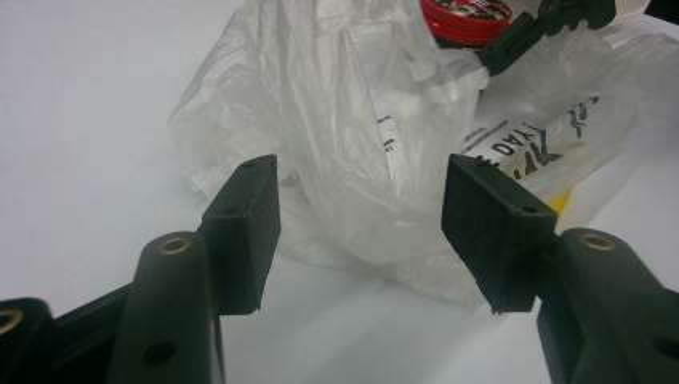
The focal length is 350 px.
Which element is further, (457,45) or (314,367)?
(457,45)

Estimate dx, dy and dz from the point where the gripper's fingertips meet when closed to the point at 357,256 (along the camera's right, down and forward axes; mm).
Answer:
(-1, 23, 47)

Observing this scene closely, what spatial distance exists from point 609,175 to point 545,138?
0.177 ft

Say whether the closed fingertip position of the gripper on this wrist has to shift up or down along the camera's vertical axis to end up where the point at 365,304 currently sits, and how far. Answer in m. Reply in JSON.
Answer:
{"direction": "down", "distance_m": 0.045}

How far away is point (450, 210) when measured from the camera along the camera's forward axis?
10.4 centimetres

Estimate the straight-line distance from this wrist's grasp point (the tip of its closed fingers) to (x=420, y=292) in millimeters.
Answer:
74

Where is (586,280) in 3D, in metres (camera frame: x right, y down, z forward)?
(0.045, 0.016, 0.061)

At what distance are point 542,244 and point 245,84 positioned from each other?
16.5 cm

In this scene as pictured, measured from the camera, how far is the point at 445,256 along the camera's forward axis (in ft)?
0.565

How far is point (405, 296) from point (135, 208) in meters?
0.143

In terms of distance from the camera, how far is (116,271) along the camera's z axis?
154mm

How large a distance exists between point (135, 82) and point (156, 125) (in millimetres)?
54

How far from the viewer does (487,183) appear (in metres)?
0.088

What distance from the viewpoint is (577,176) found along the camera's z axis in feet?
0.622

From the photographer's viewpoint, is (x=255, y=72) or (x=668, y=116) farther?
(x=668, y=116)

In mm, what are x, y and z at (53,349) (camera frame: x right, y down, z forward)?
(-49, 27, 60)

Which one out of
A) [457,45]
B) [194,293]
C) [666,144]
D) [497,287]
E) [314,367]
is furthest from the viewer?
[666,144]

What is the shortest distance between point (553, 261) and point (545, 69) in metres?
0.272

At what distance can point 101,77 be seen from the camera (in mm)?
246

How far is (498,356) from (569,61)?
0.238 metres

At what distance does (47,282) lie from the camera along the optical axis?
146 millimetres

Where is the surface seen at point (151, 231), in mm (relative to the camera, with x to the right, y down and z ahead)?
(-92, 20, 169)

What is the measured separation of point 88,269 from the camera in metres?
0.152

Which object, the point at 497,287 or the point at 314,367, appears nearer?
the point at 497,287

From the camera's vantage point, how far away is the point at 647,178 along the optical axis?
253 millimetres

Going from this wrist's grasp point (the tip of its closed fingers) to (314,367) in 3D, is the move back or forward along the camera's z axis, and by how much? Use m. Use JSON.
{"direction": "forward", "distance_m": 0.025}

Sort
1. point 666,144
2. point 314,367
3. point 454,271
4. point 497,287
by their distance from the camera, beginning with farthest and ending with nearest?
point 666,144, point 454,271, point 314,367, point 497,287
